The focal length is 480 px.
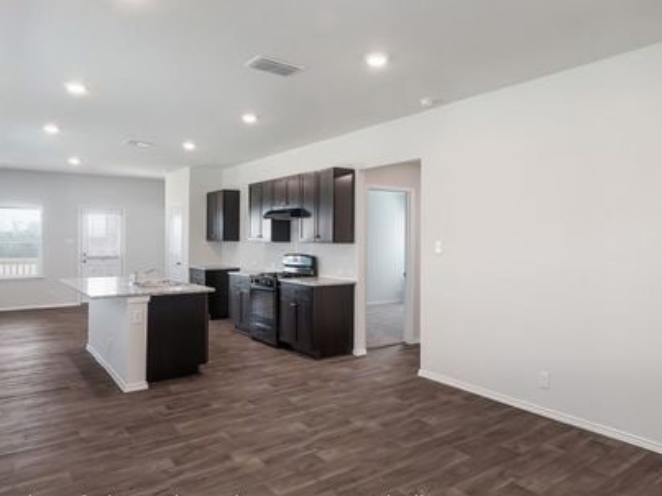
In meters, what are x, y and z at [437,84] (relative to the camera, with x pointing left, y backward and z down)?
(-0.90, -4.01, -1.38)

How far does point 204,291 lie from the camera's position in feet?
17.0

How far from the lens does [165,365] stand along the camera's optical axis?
192 inches

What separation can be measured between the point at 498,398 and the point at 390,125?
303 centimetres

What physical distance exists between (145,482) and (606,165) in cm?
373

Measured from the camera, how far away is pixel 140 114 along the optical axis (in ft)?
16.4

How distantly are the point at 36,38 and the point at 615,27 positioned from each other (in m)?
3.58

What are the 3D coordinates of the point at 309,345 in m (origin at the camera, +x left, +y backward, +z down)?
(0.25, -5.78, 1.15)

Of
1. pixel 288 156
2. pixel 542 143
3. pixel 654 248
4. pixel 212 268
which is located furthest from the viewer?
pixel 212 268

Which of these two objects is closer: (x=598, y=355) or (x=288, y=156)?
(x=598, y=355)

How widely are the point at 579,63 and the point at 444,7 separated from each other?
152 centimetres

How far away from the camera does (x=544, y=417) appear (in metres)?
3.87

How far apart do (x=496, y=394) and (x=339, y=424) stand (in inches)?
58.8

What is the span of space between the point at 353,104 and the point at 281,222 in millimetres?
2967

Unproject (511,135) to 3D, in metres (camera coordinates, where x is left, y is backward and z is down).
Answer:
(-1.56, -4.12, -0.98)

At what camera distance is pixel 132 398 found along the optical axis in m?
4.41

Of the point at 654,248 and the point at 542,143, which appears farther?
the point at 542,143

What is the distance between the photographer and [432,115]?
15.9 feet

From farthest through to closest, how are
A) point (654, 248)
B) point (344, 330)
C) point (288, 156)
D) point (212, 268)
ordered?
point (212, 268)
point (288, 156)
point (344, 330)
point (654, 248)

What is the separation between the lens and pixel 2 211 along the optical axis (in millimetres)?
9462

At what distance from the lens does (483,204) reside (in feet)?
14.4

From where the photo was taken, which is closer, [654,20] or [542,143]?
[654,20]

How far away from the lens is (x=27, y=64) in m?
3.44
